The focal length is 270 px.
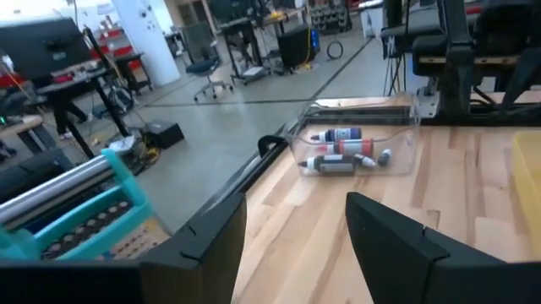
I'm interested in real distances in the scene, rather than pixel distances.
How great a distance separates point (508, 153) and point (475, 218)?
19.0 cm

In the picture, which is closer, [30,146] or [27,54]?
[27,54]

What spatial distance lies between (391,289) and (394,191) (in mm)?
451

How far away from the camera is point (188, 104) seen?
4.950 metres

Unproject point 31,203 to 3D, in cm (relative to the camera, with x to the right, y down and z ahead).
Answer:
(-20.4, 4.2, 22.8)

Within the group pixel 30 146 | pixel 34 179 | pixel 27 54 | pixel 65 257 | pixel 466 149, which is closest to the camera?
pixel 65 257

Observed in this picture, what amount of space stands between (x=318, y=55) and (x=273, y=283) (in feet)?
17.825

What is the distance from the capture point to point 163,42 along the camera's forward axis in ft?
18.431

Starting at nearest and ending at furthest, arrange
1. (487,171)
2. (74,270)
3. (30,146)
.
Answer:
(74,270) < (487,171) < (30,146)

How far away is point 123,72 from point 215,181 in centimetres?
443.0

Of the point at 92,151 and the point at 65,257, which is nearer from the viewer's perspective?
the point at 65,257

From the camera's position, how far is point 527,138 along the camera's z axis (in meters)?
0.424

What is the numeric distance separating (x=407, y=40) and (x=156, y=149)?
10.416 feet

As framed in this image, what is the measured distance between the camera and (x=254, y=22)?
460.1 centimetres

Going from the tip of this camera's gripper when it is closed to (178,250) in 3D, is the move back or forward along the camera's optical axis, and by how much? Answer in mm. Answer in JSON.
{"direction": "back", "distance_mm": 49}

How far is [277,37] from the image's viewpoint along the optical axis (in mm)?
4660

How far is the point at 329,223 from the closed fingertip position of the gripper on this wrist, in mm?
373

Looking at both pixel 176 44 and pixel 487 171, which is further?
pixel 176 44

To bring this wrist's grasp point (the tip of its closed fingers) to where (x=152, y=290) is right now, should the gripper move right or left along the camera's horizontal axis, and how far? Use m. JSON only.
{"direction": "left", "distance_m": 0.027}

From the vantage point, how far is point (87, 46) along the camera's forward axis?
2797 millimetres

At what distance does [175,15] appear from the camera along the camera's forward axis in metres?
5.458

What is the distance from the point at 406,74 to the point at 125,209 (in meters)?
1.064

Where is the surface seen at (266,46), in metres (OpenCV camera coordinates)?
(-0.120, -2.088, 5.259)

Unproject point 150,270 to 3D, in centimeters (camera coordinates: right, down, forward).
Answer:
(-1.7, 1.6, 3.8)

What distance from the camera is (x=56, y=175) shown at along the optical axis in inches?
90.92

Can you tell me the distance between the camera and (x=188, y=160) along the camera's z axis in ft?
9.864

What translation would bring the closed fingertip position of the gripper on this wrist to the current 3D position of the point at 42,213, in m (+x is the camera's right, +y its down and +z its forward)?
(-0.209, 0.032, 0.125)
